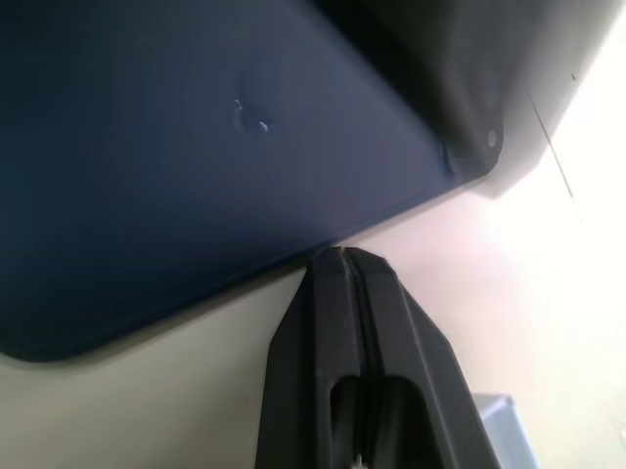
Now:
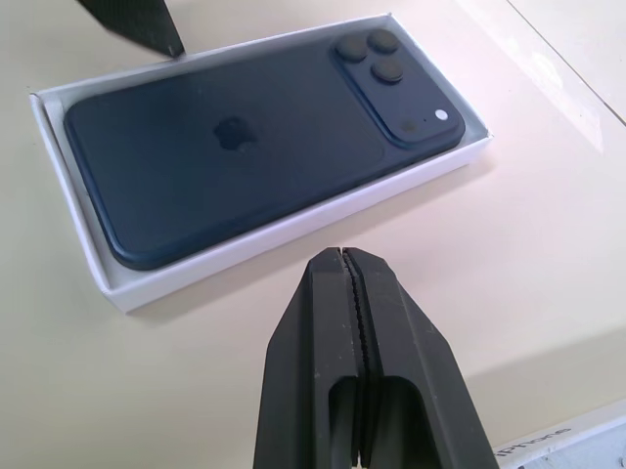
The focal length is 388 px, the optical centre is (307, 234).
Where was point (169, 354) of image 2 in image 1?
out of view
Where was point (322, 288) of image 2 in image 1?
on the gripper
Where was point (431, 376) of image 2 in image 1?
on the gripper
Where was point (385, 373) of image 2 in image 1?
on the gripper
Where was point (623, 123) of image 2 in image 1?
out of view
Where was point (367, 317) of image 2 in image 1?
on the gripper
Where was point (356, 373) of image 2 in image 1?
on the gripper
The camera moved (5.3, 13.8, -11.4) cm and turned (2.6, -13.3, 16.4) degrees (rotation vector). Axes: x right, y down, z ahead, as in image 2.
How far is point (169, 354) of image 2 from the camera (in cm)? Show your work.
Same point in image 1: out of view, so can't triangulate
Depth ≈ 13.4 cm
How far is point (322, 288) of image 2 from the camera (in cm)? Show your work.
Same point in image 1: it moves with the camera, so can't triangulate
Depth ≈ 7.4 cm
